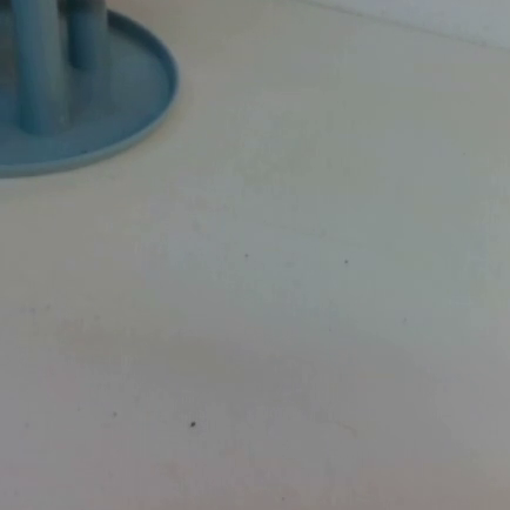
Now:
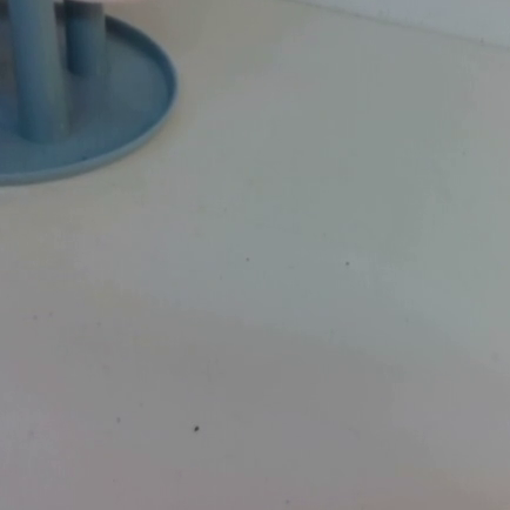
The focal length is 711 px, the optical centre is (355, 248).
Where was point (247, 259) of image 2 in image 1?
[245, 255]
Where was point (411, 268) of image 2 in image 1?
[410, 267]
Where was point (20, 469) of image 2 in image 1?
[14, 461]
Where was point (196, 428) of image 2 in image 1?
[193, 424]
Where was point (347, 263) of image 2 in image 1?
[345, 262]
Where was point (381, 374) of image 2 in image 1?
[378, 373]
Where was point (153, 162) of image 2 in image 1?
[153, 157]
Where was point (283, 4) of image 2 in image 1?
[286, 2]
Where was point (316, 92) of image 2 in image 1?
[317, 90]
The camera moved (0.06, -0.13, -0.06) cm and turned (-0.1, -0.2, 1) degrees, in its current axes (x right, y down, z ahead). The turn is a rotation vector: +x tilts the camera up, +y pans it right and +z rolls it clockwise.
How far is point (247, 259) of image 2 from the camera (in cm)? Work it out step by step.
Match in image 1: (245, 255)
Lens distortion: small
With the camera's turn undone = (245, 255) rotated by (0.1, 0.2, -1) degrees = (248, 256)
Shift in y = 256 - 259 = -3 px, too small to triangulate
Estimated depth ≈ 33.6 cm
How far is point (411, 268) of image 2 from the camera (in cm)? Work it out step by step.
Match in image 1: (410, 267)
Lens distortion: small
With the camera's turn undone = (410, 267) rotated by (0.1, 0.2, -1) degrees = (413, 265)
Shift in y = 265 - 268 = -3 px, too small to triangulate
Estimated depth ≈ 35.2 cm
